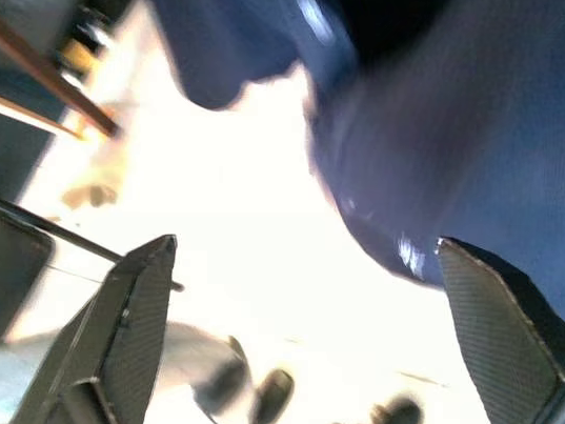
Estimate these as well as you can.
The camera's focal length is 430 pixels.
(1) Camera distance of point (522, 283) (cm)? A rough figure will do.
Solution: 9 centimetres
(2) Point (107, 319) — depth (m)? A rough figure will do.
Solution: 0.08 metres
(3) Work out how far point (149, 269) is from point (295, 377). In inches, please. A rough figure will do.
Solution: 32 inches
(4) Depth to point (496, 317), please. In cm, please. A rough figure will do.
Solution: 9 centimetres
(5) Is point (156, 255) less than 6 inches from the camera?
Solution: Yes
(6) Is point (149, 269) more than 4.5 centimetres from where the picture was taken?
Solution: Yes
